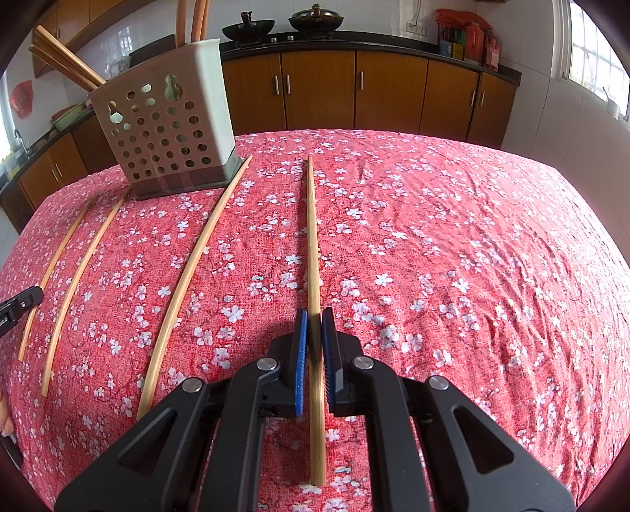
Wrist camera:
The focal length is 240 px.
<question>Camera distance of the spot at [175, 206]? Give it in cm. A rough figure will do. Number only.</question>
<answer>21</answer>
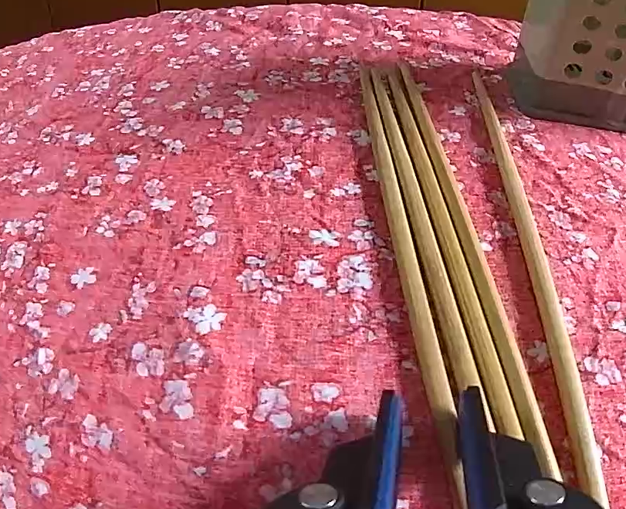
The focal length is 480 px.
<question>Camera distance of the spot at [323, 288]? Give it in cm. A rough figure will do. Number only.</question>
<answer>16</answer>
